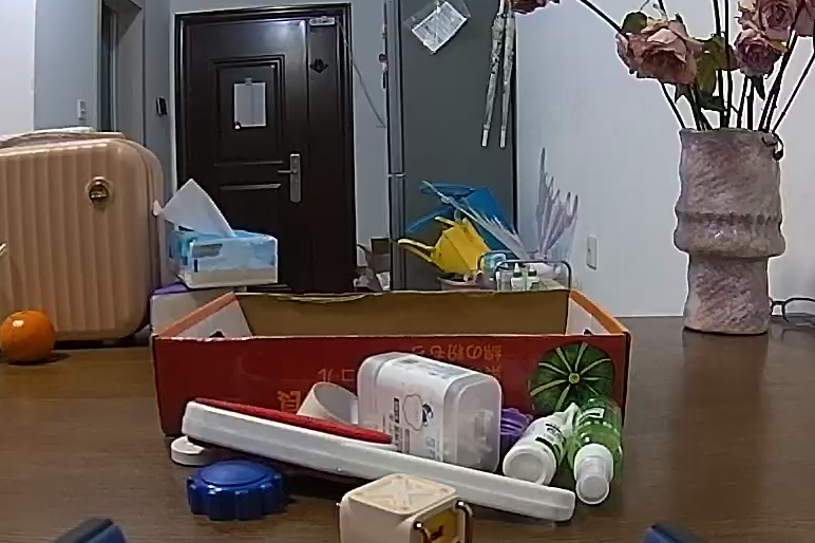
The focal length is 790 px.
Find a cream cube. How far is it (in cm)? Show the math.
Pixel: (405, 523)
Edges: (339, 527), (472, 527)
Apparent span = 472 - 339 = 133 px
Real span: about 6.0 cm
Distance from the camera = focal length * real span / apparent span = 790 * 6.0 / 133 = 35.6 cm
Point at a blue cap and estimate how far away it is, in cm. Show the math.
Pixel: (237, 489)
Edges: (187, 494), (285, 485)
Apparent span = sqrt((285 - 187)^2 + (494 - 485)^2) = 98 px
Real span: about 5.3 cm
Distance from the camera = focal length * real span / apparent span = 790 * 5.3 / 98 = 42.7 cm
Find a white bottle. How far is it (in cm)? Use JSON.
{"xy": [427, 407], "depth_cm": 43.2}
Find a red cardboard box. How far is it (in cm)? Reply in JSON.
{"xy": [279, 364], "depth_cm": 52.3}
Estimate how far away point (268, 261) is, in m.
0.85
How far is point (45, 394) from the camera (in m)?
0.65
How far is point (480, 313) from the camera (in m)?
0.73
